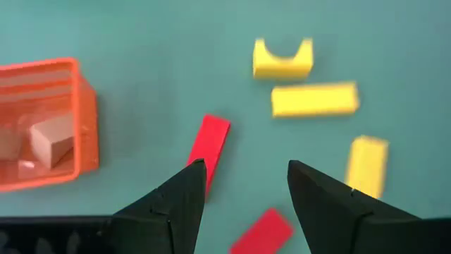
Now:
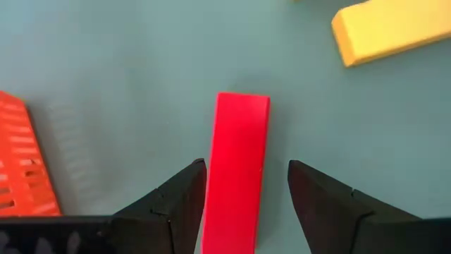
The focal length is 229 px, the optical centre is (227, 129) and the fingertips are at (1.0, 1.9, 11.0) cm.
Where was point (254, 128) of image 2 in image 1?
[218, 140]
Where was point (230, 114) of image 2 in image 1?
[208, 129]
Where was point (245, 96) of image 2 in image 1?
[219, 119]
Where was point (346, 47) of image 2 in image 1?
[273, 106]
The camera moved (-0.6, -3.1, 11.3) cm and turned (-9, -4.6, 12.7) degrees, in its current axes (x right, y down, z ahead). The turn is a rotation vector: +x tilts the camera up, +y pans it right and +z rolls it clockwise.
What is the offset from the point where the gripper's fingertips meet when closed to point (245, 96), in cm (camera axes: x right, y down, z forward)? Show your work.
Match in image 1: (219, 119)
Lens distortion: small
With the camera's turn undone = (219, 119) rotated by (9, 4.6, -12.7) degrees = (231, 83)
Shift in x = 231 - 245 = -14 px
Pixels from centre = 231 - 227 = 4 px
Depth = (focal length × move right - pixels from centre × move ahead) / shift = (229 × (-0.6) - 4 × 11.3) / (-14) = (-137.4 - 45.2) / (-14) = -182.6 / (-14) = 13.0 cm
Right of the camera = (x - centre x) × depth / focal length = (245 - 227) × 13.0 / 229 = 1.0 cm
Down from the camera = (y - centre y) × depth / focal length = (96 - 129) × 13.0 / 229 = -1.9 cm
Offset = (right, down, depth) - fingertips = (1.0, -1.9, 13.0) - (1.0, 1.9, 11.0) = (0.0, -3.8, 2.0) cm
Between the fingers? no
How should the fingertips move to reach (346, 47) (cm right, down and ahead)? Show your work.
Match in image 1: (273, 106)
Lens distortion: small
With the camera's turn undone = (273, 106) rotated by (9, 4.6, -12.7) degrees = (284, 56)
Shift in x = 284 - 346 = -62 px
Pixels from centre = 284 - 227 = 57 px
Depth = (focal length × move right - pixels from centre × move ahead) / shift = (229 × (-0.6) - 57 × 11.3) / (-62) = (-137.4 - 644.1) / (-62) = -781.5 / (-62) = 12.6 cm
Right of the camera = (x - centre x) × depth / focal length = (346 - 227) × 12.6 / 229 = 6.5 cm
Down from the camera = (y - centre y) × depth / focal length = (47 - 129) × 12.6 / 229 = -4.5 cm
Offset = (right, down, depth) - fingertips = (6.5, -4.5, 12.6) - (1.0, 1.9, 11.0) = (5.5, -6.4, 1.6) cm
Between the fingers? no
